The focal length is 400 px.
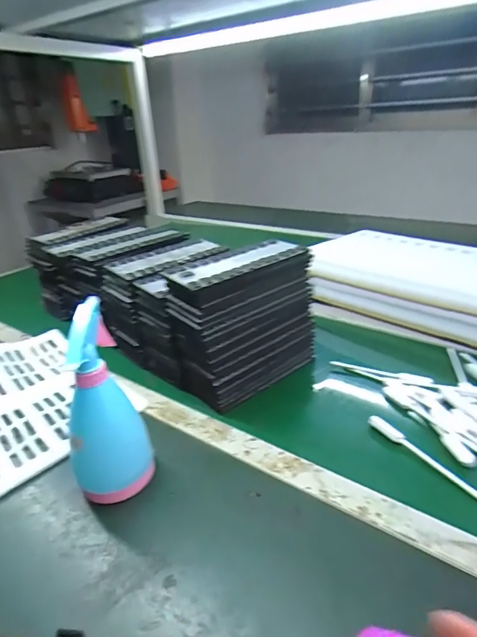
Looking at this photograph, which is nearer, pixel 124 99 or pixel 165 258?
pixel 165 258

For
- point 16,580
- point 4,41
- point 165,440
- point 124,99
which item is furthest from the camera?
point 124,99

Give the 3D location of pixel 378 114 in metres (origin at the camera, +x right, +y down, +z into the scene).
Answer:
(0.733, -1.068, 2.075)

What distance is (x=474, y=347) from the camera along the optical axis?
0.647 meters

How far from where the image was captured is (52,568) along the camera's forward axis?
0.365 m

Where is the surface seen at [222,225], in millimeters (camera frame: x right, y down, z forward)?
(-59, -340, 1444)

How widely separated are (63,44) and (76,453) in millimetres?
1250

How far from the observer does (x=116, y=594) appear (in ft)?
1.126

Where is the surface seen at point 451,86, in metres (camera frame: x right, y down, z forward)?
(1.031, -1.120, 1.916)

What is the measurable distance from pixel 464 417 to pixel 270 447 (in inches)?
9.89

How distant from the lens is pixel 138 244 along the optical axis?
72.0 cm

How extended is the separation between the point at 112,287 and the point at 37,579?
388 mm

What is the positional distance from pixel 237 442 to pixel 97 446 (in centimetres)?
16.9

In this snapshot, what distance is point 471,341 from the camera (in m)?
0.647

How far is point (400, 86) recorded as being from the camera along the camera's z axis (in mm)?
1948

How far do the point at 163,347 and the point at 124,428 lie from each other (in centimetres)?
19.3

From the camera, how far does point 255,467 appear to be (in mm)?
452

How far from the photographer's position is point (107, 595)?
13.50 inches

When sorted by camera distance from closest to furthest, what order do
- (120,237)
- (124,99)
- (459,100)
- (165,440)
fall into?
(165,440)
(120,237)
(459,100)
(124,99)

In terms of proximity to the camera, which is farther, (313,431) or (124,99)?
(124,99)

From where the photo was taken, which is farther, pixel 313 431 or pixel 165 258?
pixel 165 258

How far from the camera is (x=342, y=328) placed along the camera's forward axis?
2.430 ft

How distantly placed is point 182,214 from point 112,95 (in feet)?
3.432
